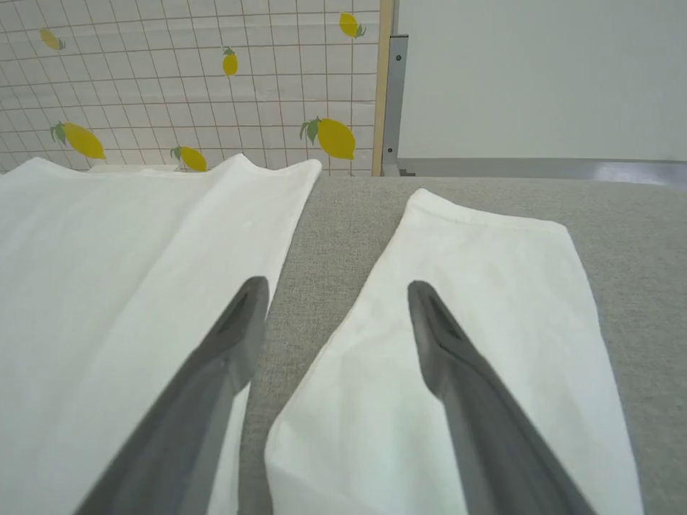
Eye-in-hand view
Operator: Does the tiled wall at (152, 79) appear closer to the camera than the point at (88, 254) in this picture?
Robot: No.
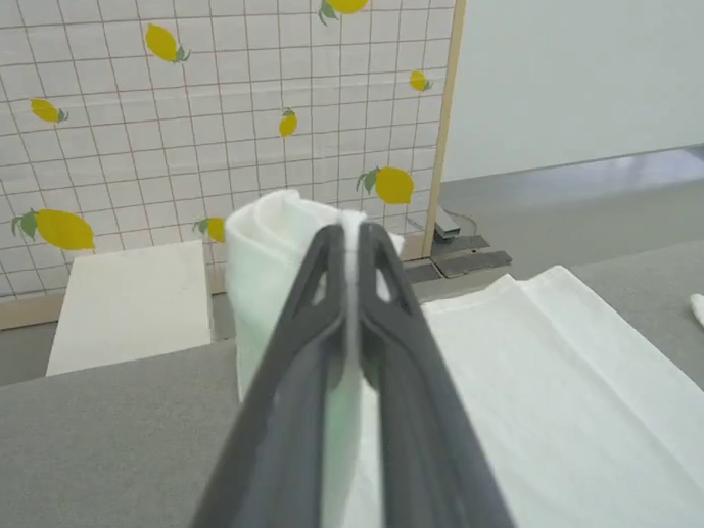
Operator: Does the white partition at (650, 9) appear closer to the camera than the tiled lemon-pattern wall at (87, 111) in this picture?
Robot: No.
